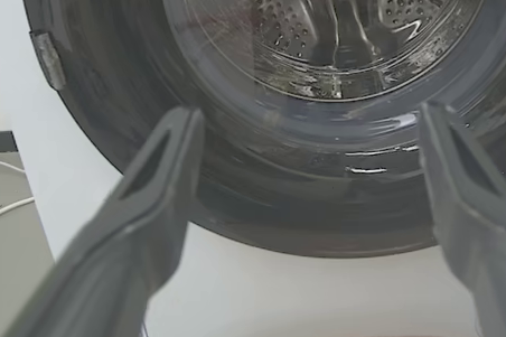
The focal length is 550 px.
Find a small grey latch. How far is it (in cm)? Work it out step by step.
Pixel: (49, 59)
Opposite edges: (40, 32), (59, 90)
Apparent size = √((59 − 40)² + (90 − 32)²) = 61 px
True size ≈ 4.6 cm
Distance from the camera = focal length × true size / apparent size = 550 × 4.6 / 61 = 41.5 cm
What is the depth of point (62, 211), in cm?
51.9
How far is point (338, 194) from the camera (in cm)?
48.2
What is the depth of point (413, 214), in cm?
48.5
